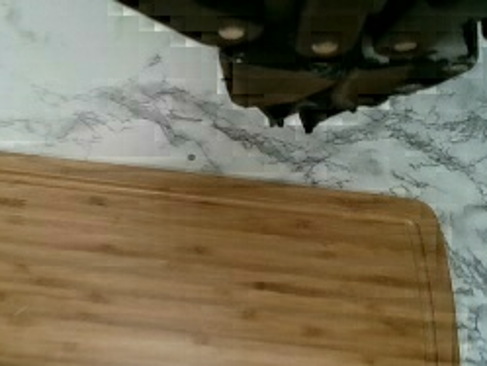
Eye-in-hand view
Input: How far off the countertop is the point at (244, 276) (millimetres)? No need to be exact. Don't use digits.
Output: Eighteen millimetres.
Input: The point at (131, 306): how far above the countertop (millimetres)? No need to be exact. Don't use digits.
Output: Nineteen millimetres.
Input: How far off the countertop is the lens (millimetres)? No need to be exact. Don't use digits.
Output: Four hundred fifty-one millimetres.
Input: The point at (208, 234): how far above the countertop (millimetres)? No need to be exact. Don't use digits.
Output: Eighteen millimetres.
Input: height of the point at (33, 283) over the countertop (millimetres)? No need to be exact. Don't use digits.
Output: Twenty-one millimetres.
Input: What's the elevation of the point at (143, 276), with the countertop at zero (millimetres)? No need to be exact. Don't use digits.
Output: Nineteen millimetres.
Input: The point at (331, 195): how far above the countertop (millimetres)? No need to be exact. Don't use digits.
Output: Seventeen millimetres.
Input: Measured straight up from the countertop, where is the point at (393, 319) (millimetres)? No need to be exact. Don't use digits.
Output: Eighteen millimetres.
